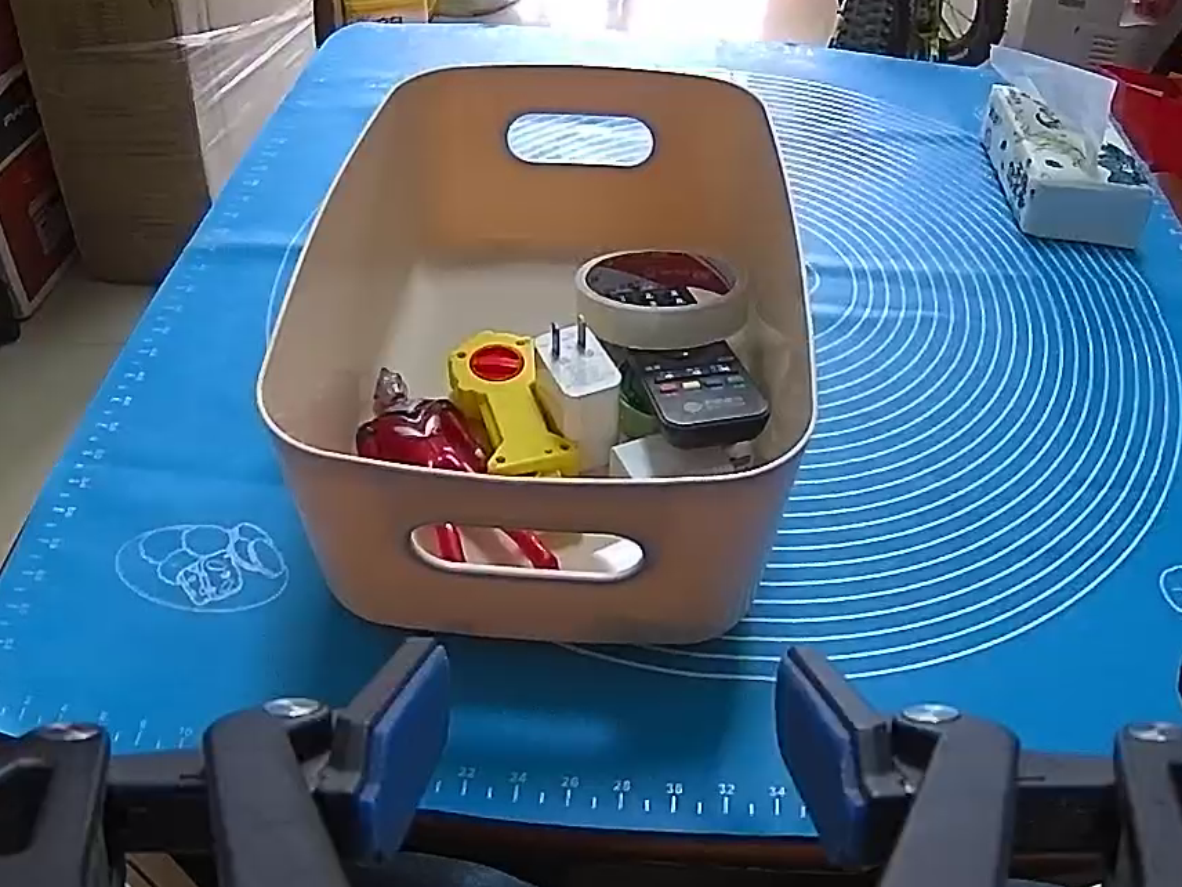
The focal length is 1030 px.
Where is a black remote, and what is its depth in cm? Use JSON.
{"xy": [703, 398], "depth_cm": 44.2}
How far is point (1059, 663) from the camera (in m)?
0.408
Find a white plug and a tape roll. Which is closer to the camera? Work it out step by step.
White plug: at (582, 386), depth: about 44.6 cm
Tape roll: at (642, 299), depth: about 50.9 cm
Comparison: 44.6 < 50.9
Closer: white plug
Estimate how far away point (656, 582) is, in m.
0.364
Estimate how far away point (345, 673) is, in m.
0.396
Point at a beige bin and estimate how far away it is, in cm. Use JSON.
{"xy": [443, 236], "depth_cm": 58.0}
